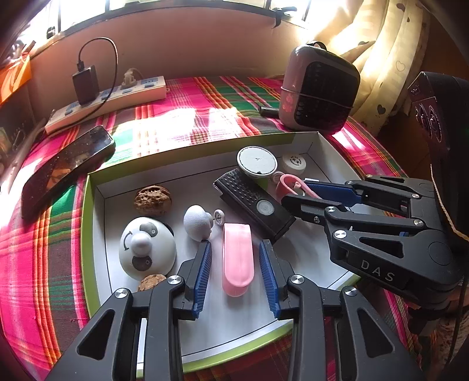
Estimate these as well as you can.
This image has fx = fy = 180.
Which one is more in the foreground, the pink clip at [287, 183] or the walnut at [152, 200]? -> The walnut
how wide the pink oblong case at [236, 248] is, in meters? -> 0.019 m
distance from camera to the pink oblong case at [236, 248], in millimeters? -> 108 mm
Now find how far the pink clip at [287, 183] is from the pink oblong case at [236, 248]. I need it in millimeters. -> 78 mm
